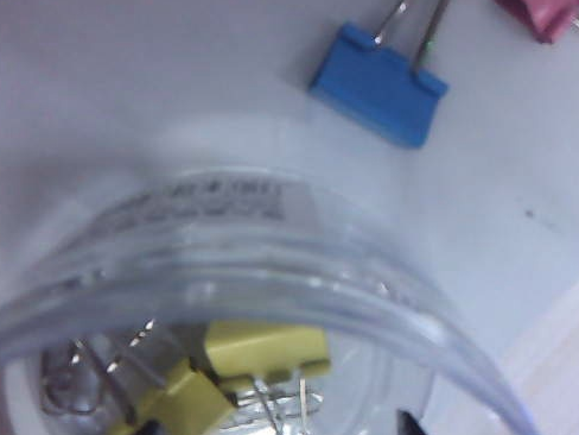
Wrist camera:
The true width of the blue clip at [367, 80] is 1.7cm.
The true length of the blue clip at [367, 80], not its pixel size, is 2.5cm.
